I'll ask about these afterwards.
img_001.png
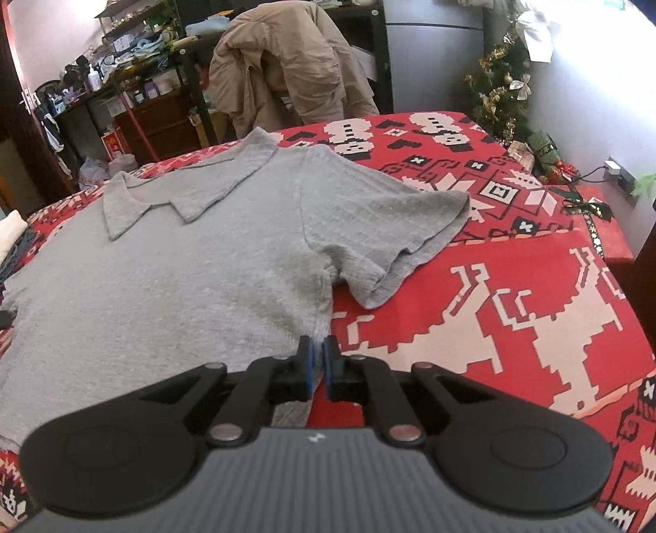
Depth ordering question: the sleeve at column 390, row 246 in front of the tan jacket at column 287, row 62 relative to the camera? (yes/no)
yes
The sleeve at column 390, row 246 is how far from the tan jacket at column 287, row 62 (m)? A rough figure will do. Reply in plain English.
Best guess: 0.85 m.
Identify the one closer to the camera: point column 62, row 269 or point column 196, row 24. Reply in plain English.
Should be point column 62, row 269.
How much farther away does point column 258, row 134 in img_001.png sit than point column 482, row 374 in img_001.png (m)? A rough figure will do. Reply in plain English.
Looks like 0.22 m.
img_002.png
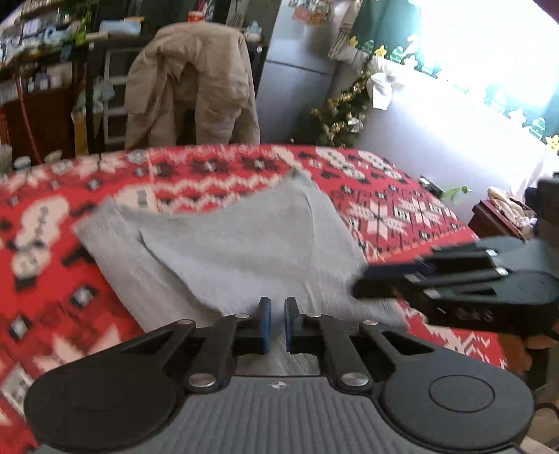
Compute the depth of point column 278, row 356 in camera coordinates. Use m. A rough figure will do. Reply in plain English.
About 0.16 m from the camera.
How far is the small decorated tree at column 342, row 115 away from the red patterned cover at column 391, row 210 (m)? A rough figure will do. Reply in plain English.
It comes to 1.22 m.
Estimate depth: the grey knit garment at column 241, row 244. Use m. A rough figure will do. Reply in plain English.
It's 0.23 m away.
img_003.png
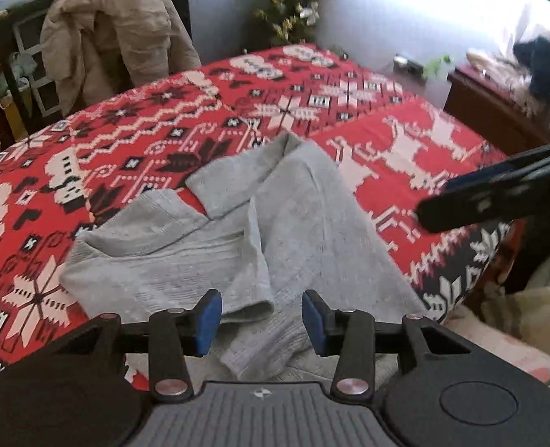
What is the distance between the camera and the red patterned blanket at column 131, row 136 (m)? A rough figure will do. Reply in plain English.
Roughly 0.38 m from the viewpoint.
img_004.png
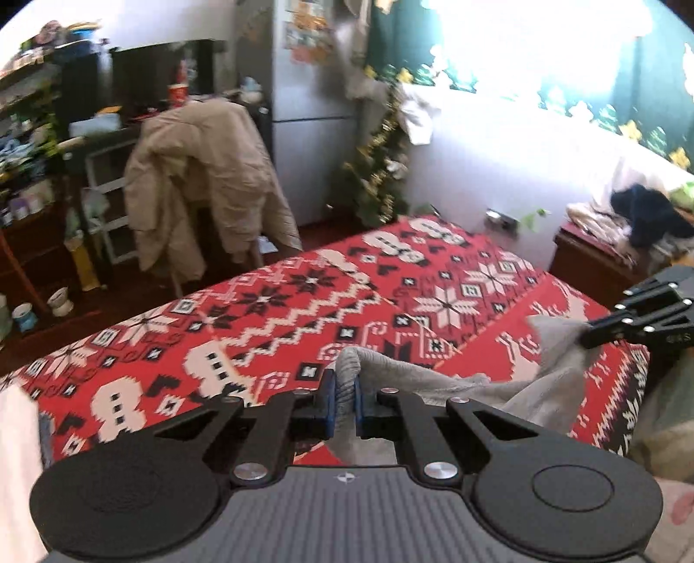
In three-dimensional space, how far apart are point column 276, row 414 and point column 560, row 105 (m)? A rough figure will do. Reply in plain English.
That's roughly 1.17 m.
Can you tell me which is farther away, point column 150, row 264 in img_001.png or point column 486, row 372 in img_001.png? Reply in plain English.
That would be point column 150, row 264 in img_001.png.
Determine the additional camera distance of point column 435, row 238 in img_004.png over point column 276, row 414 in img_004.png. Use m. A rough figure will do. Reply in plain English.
I'd say 0.53 m.
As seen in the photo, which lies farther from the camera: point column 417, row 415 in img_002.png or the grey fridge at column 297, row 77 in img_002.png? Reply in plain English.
The grey fridge at column 297, row 77 in img_002.png is further away.
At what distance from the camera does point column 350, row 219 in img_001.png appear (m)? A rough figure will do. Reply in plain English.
About 0.24 m from the camera.
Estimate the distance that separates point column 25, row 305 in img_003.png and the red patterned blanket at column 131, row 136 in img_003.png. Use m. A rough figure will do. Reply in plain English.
I get 0.26 m.
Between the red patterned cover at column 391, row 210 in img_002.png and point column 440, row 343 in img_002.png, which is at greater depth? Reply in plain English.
The red patterned cover at column 391, row 210 in img_002.png is the more distant one.
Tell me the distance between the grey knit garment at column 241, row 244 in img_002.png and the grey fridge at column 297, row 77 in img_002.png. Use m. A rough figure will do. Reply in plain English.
They're about 1.55 m apart.
